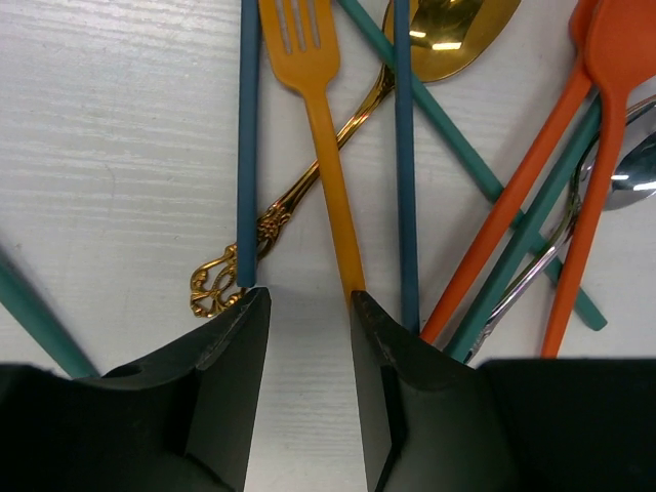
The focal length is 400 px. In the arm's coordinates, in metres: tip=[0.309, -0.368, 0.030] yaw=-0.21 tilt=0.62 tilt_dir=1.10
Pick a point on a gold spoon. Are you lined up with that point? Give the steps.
Gold spoon: at (451, 31)
Going straight down, the gripper lands at: (306, 291)
Error right in the picture ≈ 0.042 m
Error up in the picture ≈ 0.089 m
Picture right, in the arm's axes = (cos(yaw), sin(yaw)) = (cos(-0.21), sin(-0.21)) = (0.978, -0.208)
Picture up, in the arm's axes = (-sin(yaw), cos(yaw)) = (0.208, 0.978)
Move = error right * picture right + error up * picture up = 0.042 * (0.978, -0.208) + 0.089 * (0.208, 0.978) = (0.060, 0.078) m
Target = tip + move = (0.309, -0.368) + (0.060, 0.078) = (0.369, -0.290) m
Distance to move = sqrt(0.060^2 + 0.078^2) = 0.098 m
Lined up (within 0.02 m)? 0.098 >= 0.02, so no
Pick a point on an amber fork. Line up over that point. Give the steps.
Amber fork: at (326, 174)
Going straight down, the gripper lands at: (306, 291)
Error right in the picture ≈ 0.007 m
Error up in the picture ≈ 0.045 m
Picture right, in the arm's axes = (cos(yaw), sin(yaw)) = (cos(-0.21), sin(-0.21)) = (0.978, -0.208)
Picture up, in the arm's axes = (-sin(yaw), cos(yaw)) = (0.208, 0.978)
Move = error right * picture right + error up * picture up = 0.007 * (0.978, -0.208) + 0.045 * (0.208, 0.978) = (0.016, 0.043) m
Target = tip + move = (0.309, -0.368) + (0.016, 0.043) = (0.325, -0.325) m
Distance to move = sqrt(0.016^2 + 0.043^2) = 0.046 m
Lined up before the move (within 0.02 m)? 0.046 >= 0.02, so no
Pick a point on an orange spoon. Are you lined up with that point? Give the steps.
Orange spoon: at (620, 42)
Going straight down, the gripper lands at: (306, 291)
Error right in the picture ≈ 0.100 m
Error up in the picture ≈ 0.088 m
Picture right, in the arm's axes = (cos(yaw), sin(yaw)) = (cos(-0.21), sin(-0.21)) = (0.978, -0.208)
Picture up, in the arm's axes = (-sin(yaw), cos(yaw)) = (0.208, 0.978)
Move = error right * picture right + error up * picture up = 0.100 * (0.978, -0.208) + 0.088 * (0.208, 0.978) = (0.116, 0.065) m
Target = tip + move = (0.309, -0.368) + (0.116, 0.065) = (0.425, -0.303) m
Distance to move = sqrt(0.116^2 + 0.065^2) = 0.133 m
Lined up (within 0.02 m)? 0.133 >= 0.02, so no
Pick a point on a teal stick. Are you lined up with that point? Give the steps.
Teal stick: at (453, 134)
Going straight down, the gripper lands at: (306, 291)
Error right in the picture ≈ 0.052 m
Error up in the picture ≈ 0.059 m
Picture right, in the arm's axes = (cos(yaw), sin(yaw)) = (cos(-0.21), sin(-0.21)) = (0.978, -0.208)
Picture up, in the arm's axes = (-sin(yaw), cos(yaw)) = (0.208, 0.978)
Move = error right * picture right + error up * picture up = 0.052 * (0.978, -0.208) + 0.059 * (0.208, 0.978) = (0.063, 0.047) m
Target = tip + move = (0.309, -0.368) + (0.063, 0.047) = (0.372, -0.321) m
Distance to move = sqrt(0.063^2 + 0.047^2) = 0.079 m
Lined up (within 0.02 m)? 0.079 >= 0.02, so no
